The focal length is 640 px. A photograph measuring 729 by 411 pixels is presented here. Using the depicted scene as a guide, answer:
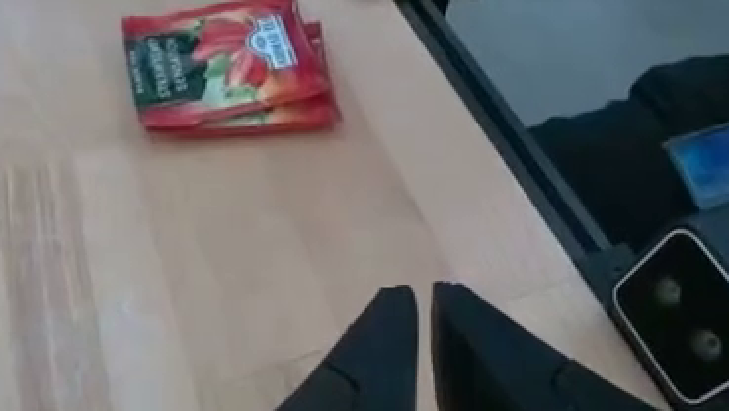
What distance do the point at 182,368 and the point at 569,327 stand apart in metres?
0.127

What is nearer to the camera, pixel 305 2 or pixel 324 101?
pixel 324 101

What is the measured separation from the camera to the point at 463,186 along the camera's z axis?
248 mm

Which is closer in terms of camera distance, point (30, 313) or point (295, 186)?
point (30, 313)

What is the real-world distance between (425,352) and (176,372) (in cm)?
7.7

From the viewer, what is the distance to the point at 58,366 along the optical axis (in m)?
0.188

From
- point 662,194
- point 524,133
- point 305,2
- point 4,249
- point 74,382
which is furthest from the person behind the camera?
point 662,194

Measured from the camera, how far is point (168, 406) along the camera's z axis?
18.5cm

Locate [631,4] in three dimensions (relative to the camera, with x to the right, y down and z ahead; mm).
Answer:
(767, -578, 1828)

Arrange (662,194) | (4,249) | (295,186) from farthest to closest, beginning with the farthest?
(662,194), (295,186), (4,249)

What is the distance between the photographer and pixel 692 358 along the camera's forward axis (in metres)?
0.192

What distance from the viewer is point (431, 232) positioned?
23.4 cm

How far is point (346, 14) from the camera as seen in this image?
30.2 centimetres

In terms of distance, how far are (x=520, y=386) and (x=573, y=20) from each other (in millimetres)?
1845

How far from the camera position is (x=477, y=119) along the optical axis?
27.2 cm

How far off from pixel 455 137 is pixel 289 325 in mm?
107

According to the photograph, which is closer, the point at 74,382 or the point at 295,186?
the point at 74,382

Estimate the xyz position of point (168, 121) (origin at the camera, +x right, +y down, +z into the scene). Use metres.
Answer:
(-0.074, -0.032, 0.240)

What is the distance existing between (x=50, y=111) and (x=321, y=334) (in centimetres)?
13.8

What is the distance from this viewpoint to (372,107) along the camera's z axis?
0.268 metres

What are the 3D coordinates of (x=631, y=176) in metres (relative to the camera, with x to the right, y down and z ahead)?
(0.235, -0.026, 0.565)

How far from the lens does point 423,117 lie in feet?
0.880

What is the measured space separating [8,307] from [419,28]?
209 mm
